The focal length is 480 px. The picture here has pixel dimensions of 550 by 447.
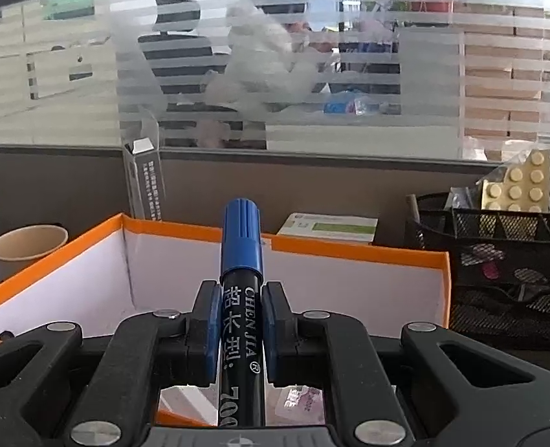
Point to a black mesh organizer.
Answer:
(520,273)

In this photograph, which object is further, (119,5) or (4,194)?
(4,194)

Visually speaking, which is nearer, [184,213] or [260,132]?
[260,132]

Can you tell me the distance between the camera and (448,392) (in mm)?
67

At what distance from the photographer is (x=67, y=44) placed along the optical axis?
52.4 cm

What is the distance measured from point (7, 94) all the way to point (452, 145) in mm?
571

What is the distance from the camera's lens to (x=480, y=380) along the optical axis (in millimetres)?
76

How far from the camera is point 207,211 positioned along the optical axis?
0.542 metres

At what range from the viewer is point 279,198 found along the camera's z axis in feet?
1.673

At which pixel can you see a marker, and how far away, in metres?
[240,266], 0.140 metres

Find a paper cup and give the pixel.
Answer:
(28, 245)

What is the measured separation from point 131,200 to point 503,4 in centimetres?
43.4

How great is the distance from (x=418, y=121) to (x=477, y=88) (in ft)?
0.220

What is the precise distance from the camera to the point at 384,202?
18.75 inches

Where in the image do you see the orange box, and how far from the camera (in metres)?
(48,286), 0.345 metres

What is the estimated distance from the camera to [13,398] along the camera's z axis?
6.0 centimetres

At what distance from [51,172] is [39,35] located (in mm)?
182

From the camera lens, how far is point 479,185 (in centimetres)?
43.0

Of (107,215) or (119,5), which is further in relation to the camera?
(107,215)

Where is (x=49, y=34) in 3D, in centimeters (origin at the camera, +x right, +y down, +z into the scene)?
(-28.2, -23.4, 52.5)

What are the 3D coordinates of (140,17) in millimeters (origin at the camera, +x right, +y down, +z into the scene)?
(-148, -227, 485)
